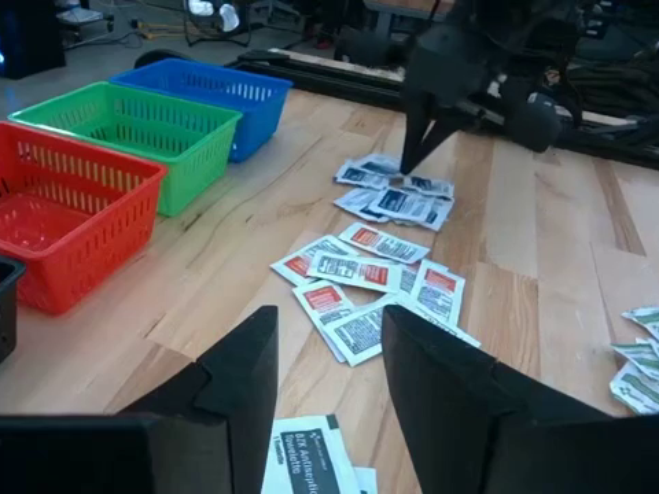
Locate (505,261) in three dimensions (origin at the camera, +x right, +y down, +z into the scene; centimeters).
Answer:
(13.4, 1.1, 35.3)

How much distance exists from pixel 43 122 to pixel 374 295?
299 mm

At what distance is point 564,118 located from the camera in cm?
57.2

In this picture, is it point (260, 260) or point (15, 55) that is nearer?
point (260, 260)

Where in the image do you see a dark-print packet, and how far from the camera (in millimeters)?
[310, 460], 199 millimeters

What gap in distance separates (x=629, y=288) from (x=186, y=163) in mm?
340

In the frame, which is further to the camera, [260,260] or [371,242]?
[371,242]

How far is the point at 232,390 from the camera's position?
6.4 centimetres

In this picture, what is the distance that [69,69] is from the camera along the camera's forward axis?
3157mm

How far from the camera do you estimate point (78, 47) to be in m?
3.580

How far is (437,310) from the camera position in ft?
0.957

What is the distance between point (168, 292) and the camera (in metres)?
0.274

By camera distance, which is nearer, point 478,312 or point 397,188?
point 478,312

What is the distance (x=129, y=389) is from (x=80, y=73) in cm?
365.3

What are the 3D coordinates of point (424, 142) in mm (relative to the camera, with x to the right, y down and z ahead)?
(85, -94, 409)

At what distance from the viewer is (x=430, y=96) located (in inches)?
15.40

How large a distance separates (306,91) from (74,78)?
313.4cm

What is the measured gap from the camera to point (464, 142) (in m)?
0.541
